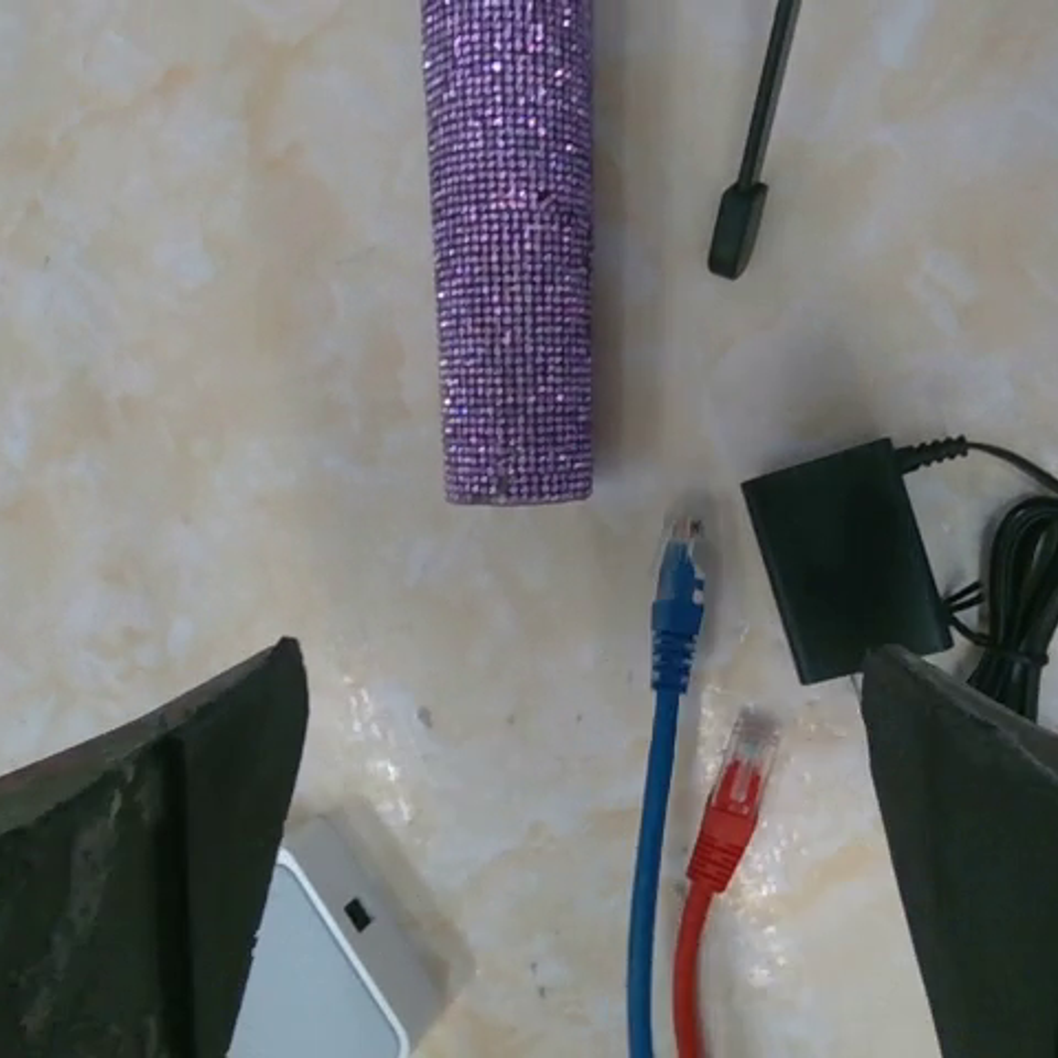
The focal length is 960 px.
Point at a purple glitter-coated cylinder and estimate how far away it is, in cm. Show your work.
Location: (508, 45)
Endpoints: (435, 252), (589, 252)
Size in pixels = 589 - 435 = 154 px
True size ~ 3.5 cm
Depth = focal length * true size / size in pixels = 960 * 3.5 / 154 = 21.8 cm
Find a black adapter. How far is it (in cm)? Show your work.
Location: (832, 512)
Endpoints: (773, 587), (923, 541)
Size in pixels = sqrt((923 - 773)**2 + (587 - 541)**2) = 157 px
True size ~ 3.4 cm
Depth = focal length * true size / size in pixels = 960 * 3.4 / 157 = 20.8 cm
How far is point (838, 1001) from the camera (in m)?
0.244
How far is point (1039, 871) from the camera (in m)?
0.092
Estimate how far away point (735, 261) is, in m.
0.225
